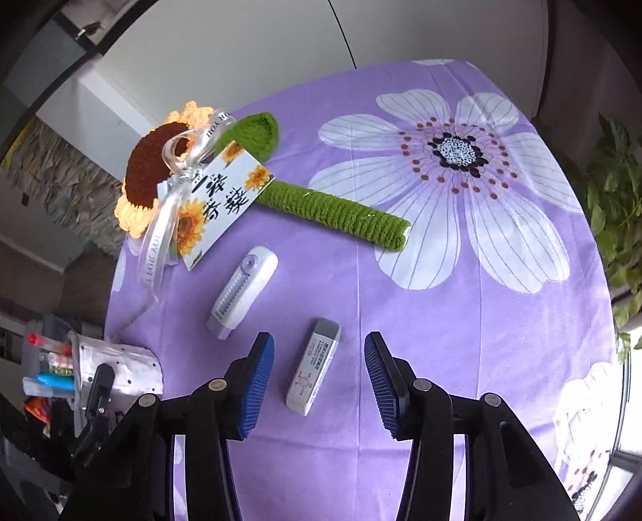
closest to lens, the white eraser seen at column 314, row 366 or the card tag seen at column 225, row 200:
The white eraser.
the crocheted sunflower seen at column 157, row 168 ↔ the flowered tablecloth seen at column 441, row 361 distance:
33 cm.
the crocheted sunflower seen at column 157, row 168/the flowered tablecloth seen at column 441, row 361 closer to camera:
The flowered tablecloth.
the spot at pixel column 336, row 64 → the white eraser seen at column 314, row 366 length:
57 cm.
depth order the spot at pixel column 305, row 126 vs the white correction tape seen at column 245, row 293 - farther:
The spot at pixel column 305, row 126.
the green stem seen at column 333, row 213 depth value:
16 cm.
